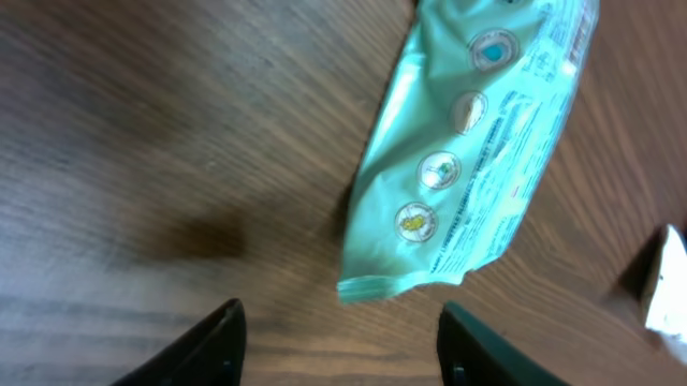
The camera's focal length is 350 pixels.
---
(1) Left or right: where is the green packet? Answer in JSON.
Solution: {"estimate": "right"}
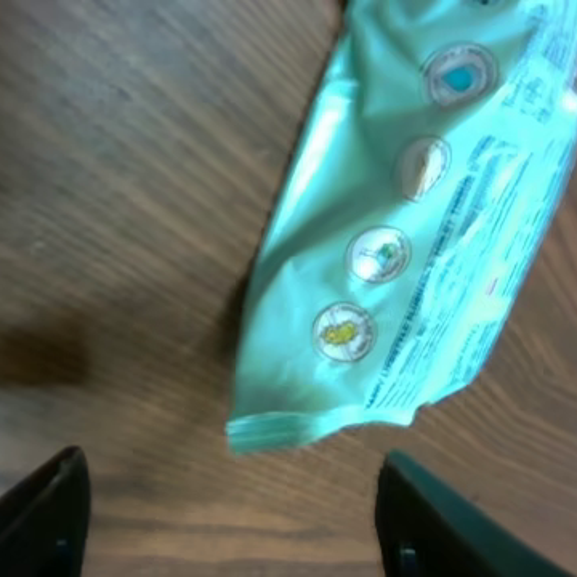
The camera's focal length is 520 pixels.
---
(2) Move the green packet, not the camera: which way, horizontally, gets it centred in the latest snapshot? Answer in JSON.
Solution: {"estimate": "left"}
